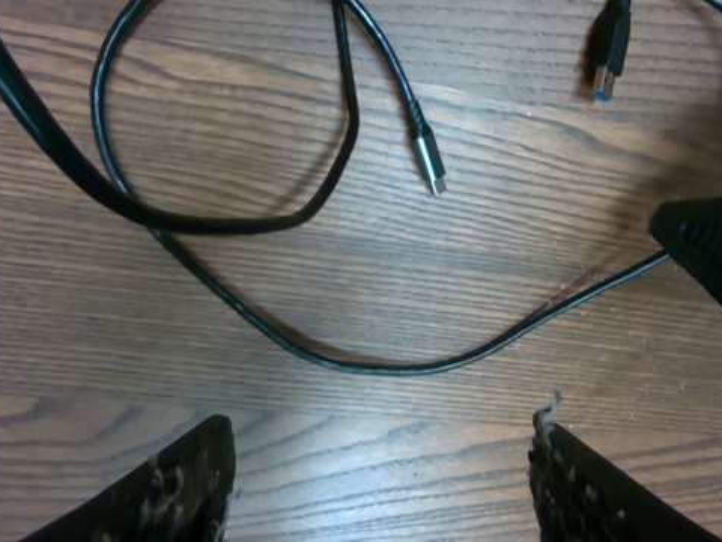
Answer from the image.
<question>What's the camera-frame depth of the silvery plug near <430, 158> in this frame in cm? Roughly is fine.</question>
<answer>Maybe 22 centimeters.</answer>
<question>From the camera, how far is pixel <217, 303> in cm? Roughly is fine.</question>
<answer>23 centimeters or so.</answer>
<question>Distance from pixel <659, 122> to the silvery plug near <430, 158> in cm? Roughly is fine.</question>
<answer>I'd say 12 centimeters.</answer>
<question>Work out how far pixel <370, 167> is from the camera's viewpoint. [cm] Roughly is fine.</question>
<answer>The camera is 22 centimeters from pixel <370, 167>.</answer>
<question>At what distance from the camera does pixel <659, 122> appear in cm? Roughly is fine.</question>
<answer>23 centimeters or so.</answer>
